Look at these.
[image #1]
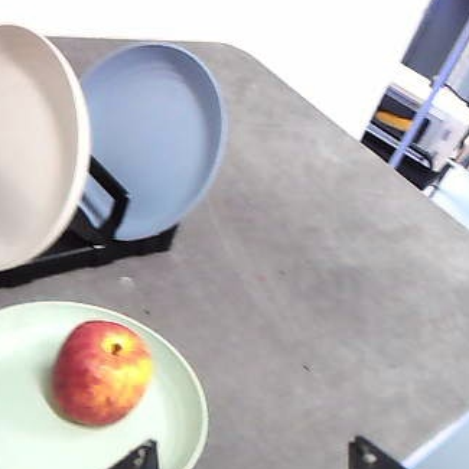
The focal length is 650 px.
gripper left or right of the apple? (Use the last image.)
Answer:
right
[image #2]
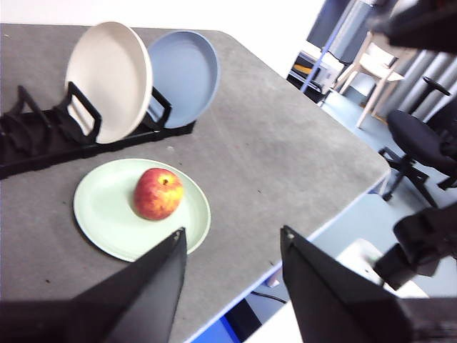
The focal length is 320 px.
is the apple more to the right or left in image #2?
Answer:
left
